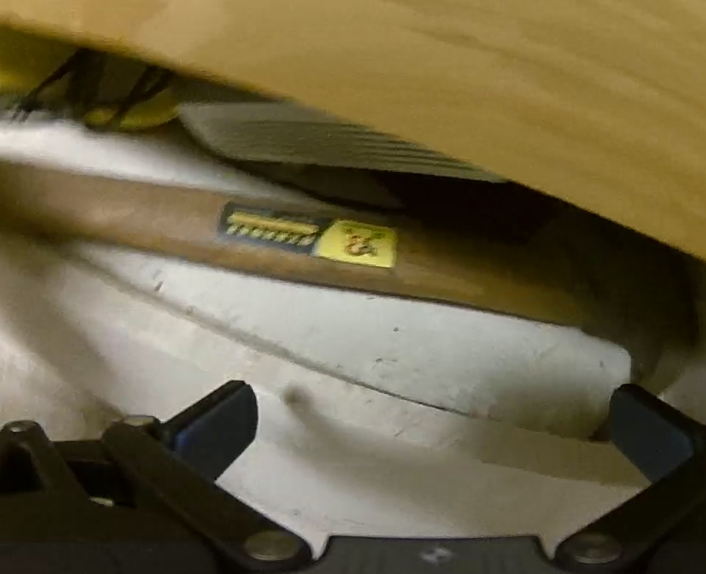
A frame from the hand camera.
Input: What's the depth of pixel x=674, y=281 in this frame (inches)?
Output: 8 in.
Input: Who's closer to the camera, pixel x=609, y=468 or pixel x=291, y=42?
Output: Pixel x=291, y=42.
Input: How much distance separates the camera from pixel x=350, y=341 (inches)?
Output: 8 in.
Input: Figure out whether pixel x=14, y=532 or pixel x=269, y=65 is nearer the camera.
Output: Pixel x=14, y=532.
